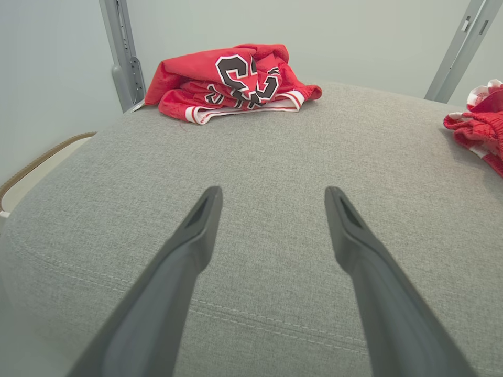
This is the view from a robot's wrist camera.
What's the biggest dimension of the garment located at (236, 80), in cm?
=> 21.7 cm.
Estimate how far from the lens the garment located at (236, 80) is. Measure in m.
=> 0.329 m.
